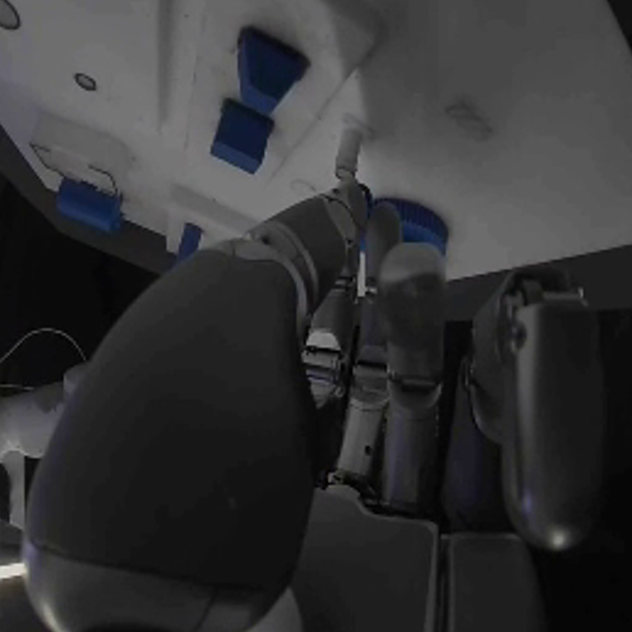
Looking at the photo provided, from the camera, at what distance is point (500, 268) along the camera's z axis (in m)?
0.206

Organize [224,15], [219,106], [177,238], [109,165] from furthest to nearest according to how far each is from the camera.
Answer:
1. [177,238]
2. [109,165]
3. [219,106]
4. [224,15]

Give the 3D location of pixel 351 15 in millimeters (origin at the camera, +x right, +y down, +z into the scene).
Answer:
(13, -69, 81)

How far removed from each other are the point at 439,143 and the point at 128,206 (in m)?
0.297

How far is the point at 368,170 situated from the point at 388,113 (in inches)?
1.53

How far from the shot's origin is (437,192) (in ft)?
0.523

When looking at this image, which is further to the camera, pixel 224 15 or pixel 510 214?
pixel 510 214

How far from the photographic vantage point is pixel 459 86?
0.100 m

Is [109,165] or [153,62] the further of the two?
[109,165]

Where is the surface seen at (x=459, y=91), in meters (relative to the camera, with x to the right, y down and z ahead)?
(0.053, -0.062, 0.102)

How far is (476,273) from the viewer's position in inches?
8.80

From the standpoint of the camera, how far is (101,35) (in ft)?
0.302

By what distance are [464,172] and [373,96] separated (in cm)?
5.4

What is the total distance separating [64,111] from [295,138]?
0.156 m

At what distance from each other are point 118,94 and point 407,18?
13.1 centimetres

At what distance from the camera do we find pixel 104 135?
176mm

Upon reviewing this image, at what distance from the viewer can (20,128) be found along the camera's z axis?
0.178 meters

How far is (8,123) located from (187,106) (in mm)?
188

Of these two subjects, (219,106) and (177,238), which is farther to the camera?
(177,238)

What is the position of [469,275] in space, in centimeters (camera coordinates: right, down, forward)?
(11.3, -2.2, 23.1)

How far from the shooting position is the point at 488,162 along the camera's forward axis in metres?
0.128

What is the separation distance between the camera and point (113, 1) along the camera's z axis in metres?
0.078

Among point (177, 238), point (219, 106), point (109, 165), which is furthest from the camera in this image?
point (177, 238)
